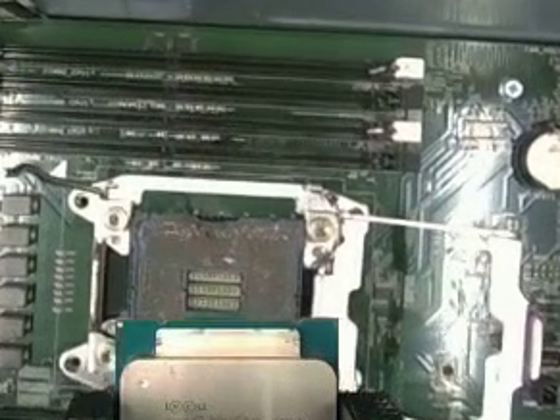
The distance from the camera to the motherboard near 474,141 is 0.274 metres.
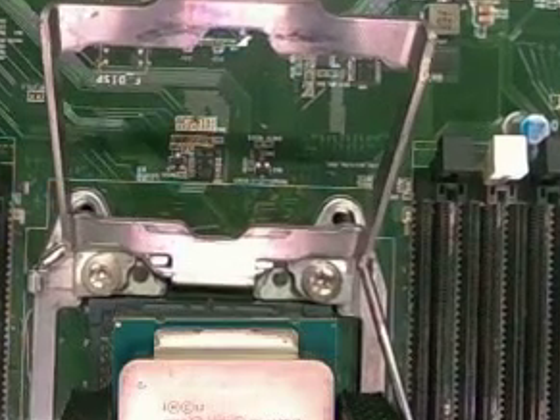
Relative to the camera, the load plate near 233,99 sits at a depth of 0.168 metres.
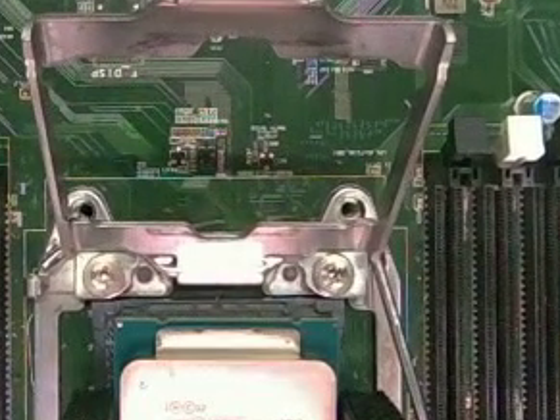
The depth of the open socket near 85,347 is 0.160 metres.
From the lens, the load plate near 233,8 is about 0.159 metres away.
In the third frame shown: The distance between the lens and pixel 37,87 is 0.156 metres.
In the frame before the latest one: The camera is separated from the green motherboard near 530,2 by 0.174 metres.
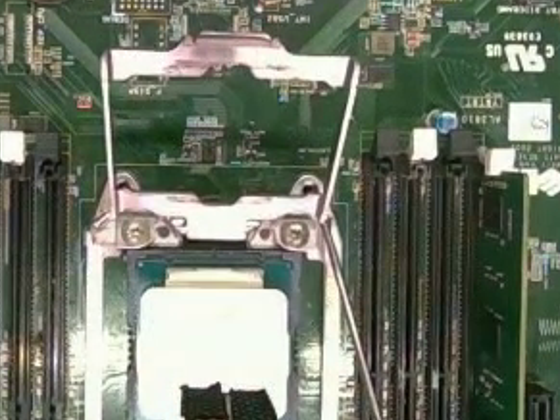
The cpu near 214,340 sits 0.227 metres from the camera.
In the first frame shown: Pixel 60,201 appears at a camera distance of 0.259 metres.
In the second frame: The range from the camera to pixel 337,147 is 0.171 metres.
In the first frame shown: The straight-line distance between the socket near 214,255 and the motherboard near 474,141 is 0.099 metres.
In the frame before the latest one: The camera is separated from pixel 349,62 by 0.164 metres.
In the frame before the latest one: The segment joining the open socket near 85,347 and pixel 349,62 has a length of 0.082 metres.
